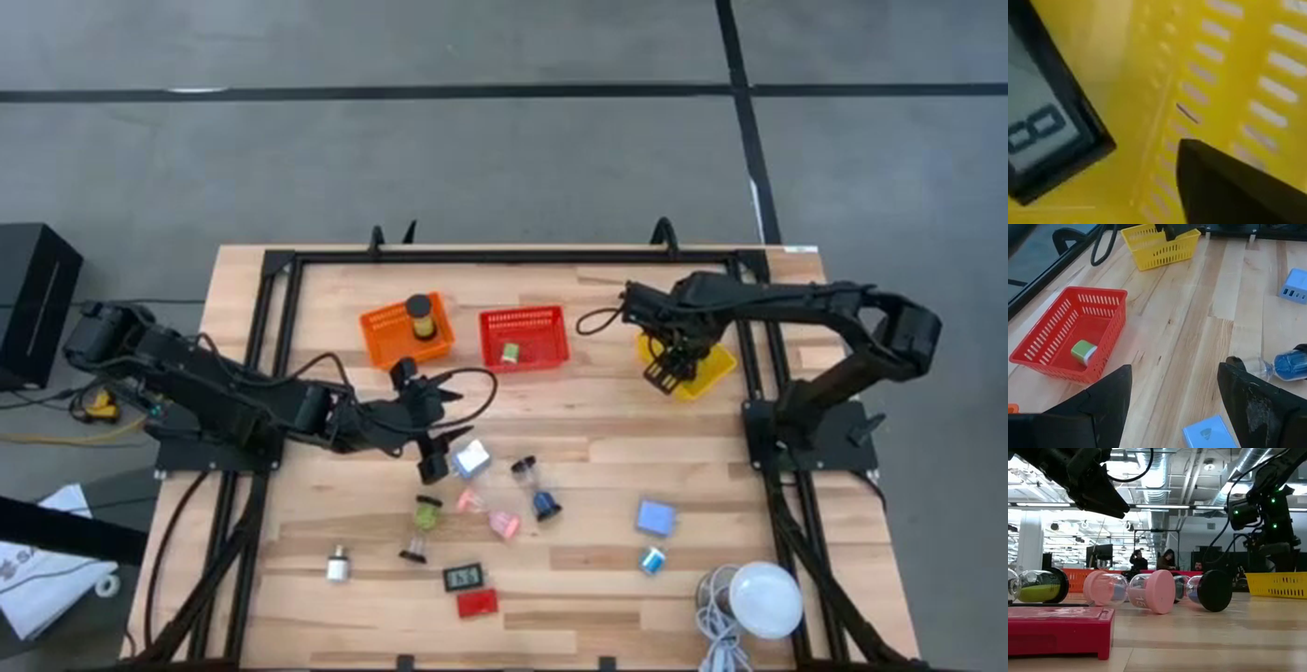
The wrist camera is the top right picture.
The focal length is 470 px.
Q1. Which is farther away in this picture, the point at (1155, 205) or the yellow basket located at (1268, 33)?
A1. The point at (1155, 205)

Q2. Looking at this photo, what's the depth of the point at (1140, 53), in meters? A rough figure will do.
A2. Approx. 0.15 m

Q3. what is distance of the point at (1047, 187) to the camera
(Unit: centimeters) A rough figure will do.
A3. Approx. 14 cm

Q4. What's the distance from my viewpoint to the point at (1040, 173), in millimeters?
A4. Approx. 138 mm

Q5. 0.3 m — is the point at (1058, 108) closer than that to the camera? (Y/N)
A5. Y

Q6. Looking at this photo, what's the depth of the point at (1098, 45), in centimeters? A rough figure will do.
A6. Approx. 14 cm

